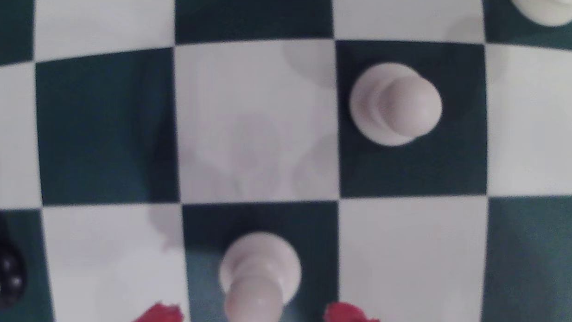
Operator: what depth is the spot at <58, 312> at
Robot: Close to 14.0 cm.
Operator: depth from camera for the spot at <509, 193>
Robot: Looks like 13.5 cm.
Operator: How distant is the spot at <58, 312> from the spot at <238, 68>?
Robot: About 8.0 cm.
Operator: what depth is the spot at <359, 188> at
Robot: Looks like 13.6 cm.
